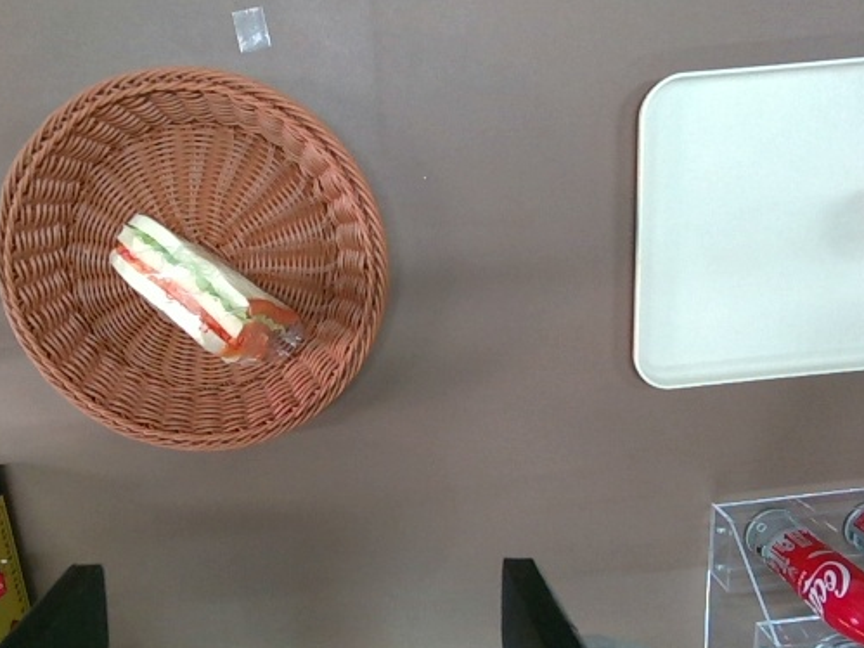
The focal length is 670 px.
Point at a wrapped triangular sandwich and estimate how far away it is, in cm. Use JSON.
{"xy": [205, 290], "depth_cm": 46.4}
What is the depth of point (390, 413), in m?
0.60
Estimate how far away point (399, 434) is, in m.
0.60
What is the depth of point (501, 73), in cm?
52.7
